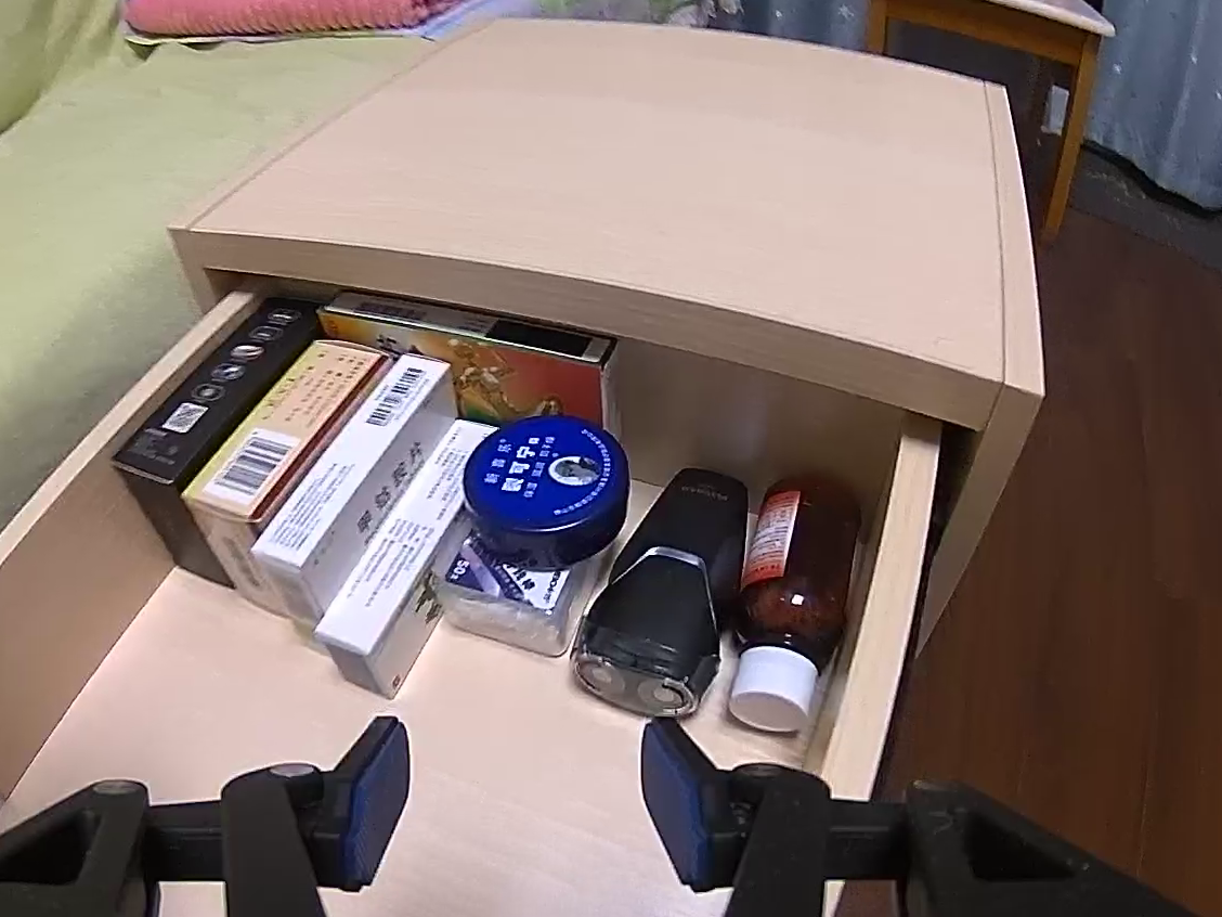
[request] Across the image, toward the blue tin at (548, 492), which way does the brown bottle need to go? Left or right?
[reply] left
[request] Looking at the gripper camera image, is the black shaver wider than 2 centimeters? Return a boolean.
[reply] true
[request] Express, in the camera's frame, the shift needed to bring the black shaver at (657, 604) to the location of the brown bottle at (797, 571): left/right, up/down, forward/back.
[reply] right by 5.5 centimeters, up by 1.2 centimeters, back by 0.5 centimeters
